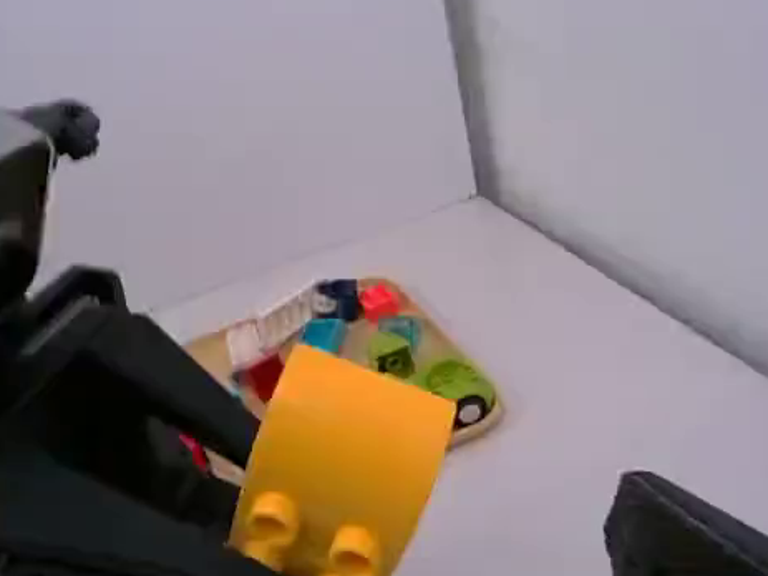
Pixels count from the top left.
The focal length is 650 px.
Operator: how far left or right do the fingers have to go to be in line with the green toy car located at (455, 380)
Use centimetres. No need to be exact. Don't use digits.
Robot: Eleven centimetres to the right
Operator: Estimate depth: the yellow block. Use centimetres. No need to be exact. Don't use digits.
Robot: Eleven centimetres
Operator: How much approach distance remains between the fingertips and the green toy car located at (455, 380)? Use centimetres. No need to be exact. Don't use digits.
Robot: Thirty-four centimetres
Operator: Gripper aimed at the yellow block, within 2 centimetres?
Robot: Yes
